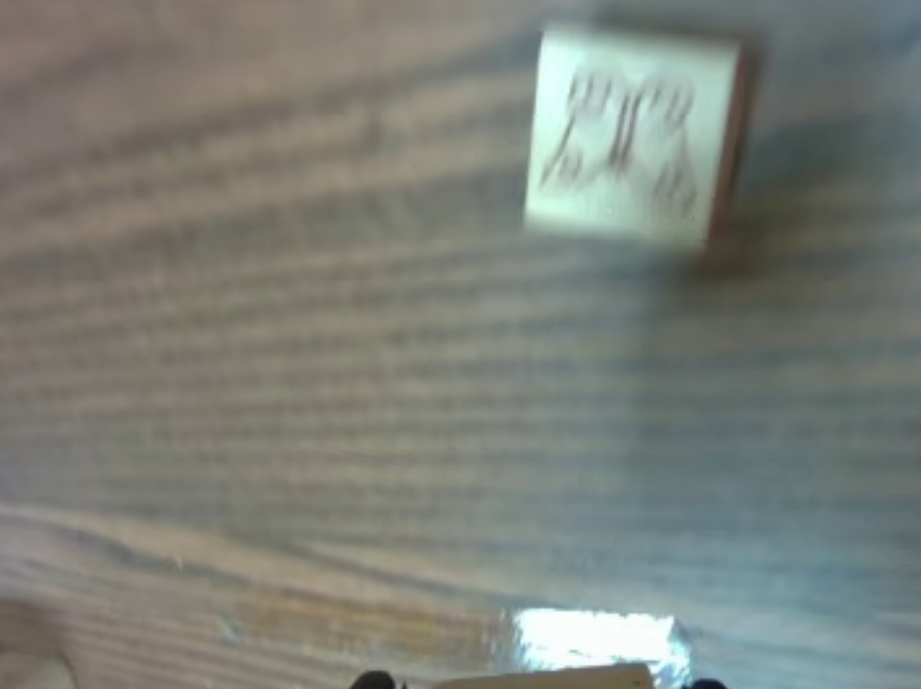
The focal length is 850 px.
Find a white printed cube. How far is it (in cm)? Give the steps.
Pixel: (638, 92)
Edges: (625, 236), (644, 34)
Span in the image = sqrt((644 - 625)^2 + (236 - 34)^2) = 203 px
Physical span: about 3.0 cm
Depth = focal length * physical span / span in the image = 850 * 3.0 / 203 = 12.6 cm
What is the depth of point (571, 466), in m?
0.189
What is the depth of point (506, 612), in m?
0.208
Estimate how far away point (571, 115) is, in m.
0.133
